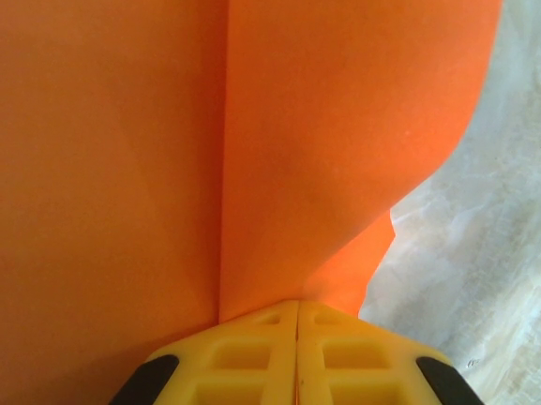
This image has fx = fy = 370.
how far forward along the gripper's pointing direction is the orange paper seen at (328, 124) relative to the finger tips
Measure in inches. 0.4
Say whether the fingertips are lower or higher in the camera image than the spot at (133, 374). higher
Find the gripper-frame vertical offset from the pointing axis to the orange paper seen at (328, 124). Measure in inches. 1.9 up
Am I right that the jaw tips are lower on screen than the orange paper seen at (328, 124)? yes
